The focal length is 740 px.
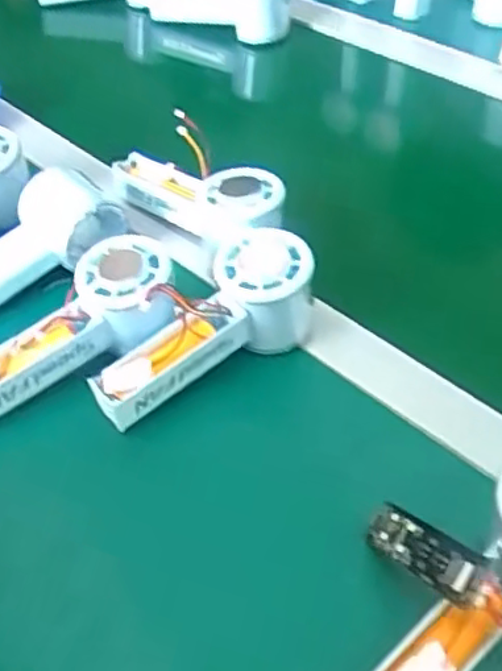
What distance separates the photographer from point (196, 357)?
43.1 cm

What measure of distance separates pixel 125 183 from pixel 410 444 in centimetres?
28.6

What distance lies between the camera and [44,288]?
503 millimetres

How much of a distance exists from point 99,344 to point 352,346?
0.159 metres

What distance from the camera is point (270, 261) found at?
0.441m

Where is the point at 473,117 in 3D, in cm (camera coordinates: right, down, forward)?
(21.4, -21.0, 73.6)

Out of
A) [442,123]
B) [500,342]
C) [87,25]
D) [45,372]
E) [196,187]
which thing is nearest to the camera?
[45,372]

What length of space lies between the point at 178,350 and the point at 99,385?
0.051m

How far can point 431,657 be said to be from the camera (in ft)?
1.006

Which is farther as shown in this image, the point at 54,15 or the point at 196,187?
the point at 54,15

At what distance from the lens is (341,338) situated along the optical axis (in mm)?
480

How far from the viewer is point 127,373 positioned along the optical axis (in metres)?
0.417

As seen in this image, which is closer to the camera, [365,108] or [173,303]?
[173,303]

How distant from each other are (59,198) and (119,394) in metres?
0.173

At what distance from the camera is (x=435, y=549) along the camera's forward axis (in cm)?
32.9

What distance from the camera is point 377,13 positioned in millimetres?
795

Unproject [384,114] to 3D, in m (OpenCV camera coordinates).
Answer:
(0.146, -0.244, 0.834)

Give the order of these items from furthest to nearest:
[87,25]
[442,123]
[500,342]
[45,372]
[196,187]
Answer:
[500,342] > [87,25] > [442,123] > [196,187] > [45,372]

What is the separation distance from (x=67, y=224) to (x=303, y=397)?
202mm

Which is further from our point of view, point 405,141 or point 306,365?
point 405,141

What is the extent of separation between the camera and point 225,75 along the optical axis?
2.719 ft

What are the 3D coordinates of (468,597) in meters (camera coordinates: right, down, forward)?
(0.087, 0.105, 0.299)

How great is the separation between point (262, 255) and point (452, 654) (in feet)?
0.778
